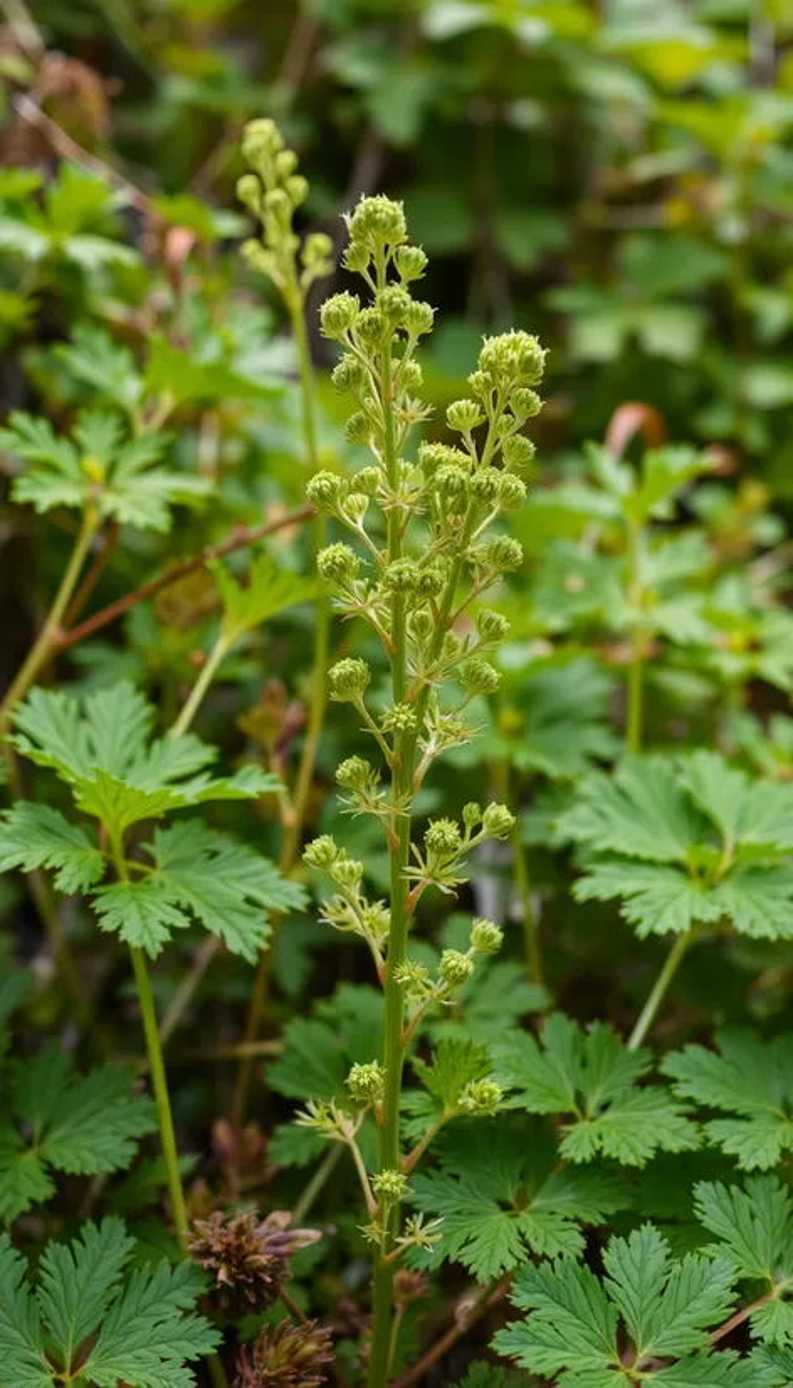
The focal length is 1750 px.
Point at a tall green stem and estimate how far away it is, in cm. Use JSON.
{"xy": [315, 696], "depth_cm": 65.6}
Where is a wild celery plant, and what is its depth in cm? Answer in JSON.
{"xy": [296, 288], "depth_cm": 62.2}
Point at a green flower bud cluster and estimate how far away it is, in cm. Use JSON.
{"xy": [278, 215], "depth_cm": 60.0}
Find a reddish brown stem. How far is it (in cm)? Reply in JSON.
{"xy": [180, 573], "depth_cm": 66.5}
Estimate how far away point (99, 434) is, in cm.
65.3
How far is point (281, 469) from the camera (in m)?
0.809
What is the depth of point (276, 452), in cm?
80.4
